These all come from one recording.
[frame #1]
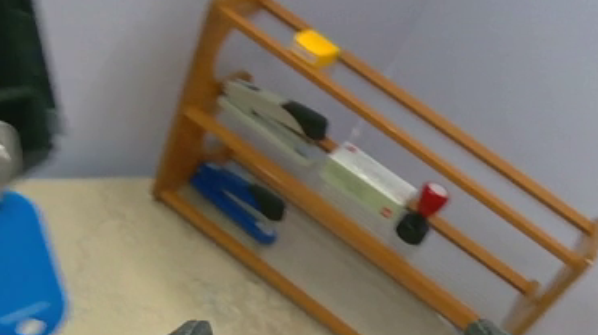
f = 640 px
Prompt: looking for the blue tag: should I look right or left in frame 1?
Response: Left.

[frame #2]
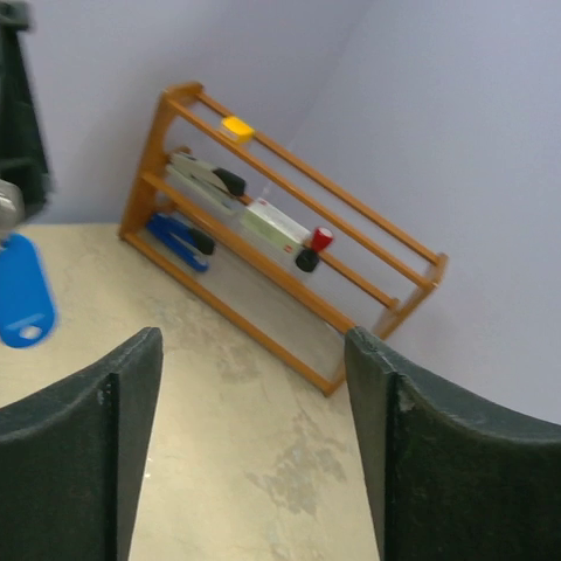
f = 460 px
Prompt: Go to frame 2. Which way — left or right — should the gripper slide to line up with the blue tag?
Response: Left.

